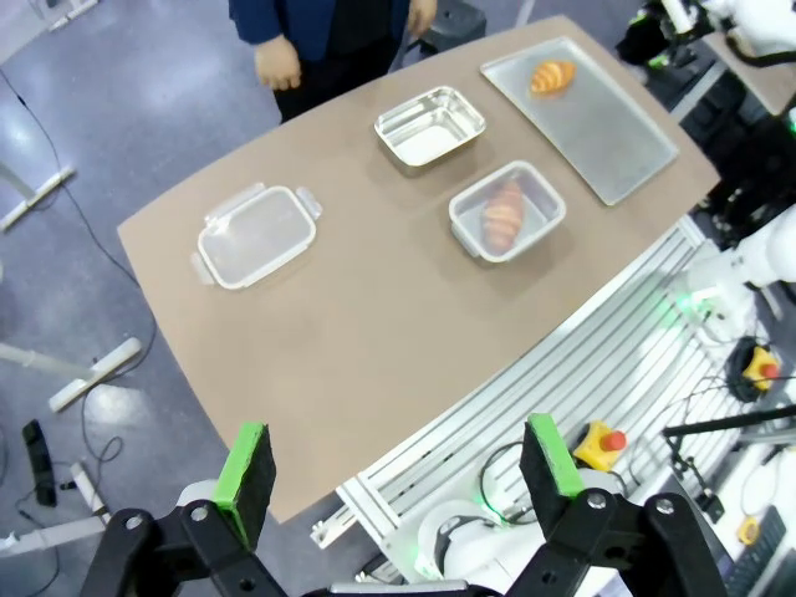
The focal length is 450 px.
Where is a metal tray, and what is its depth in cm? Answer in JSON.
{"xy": [610, 139], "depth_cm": 86.2}
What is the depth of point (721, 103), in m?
1.766
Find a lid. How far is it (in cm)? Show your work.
Pixel: (264, 226)
Endpoints: (207, 265), (311, 195)
Size in pixels = sqrt((311 - 207)^2 + (265 - 195)^2) = 125 px
True size: about 21.5 cm
Depth = focal length * true size / size in pixels = 450 * 21.5 / 125 = 77.4 cm
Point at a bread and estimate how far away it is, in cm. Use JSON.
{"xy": [554, 75], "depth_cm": 84.8}
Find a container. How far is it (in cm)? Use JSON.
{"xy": [545, 208], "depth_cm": 77.1}
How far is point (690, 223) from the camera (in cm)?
99.0
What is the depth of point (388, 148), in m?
0.752
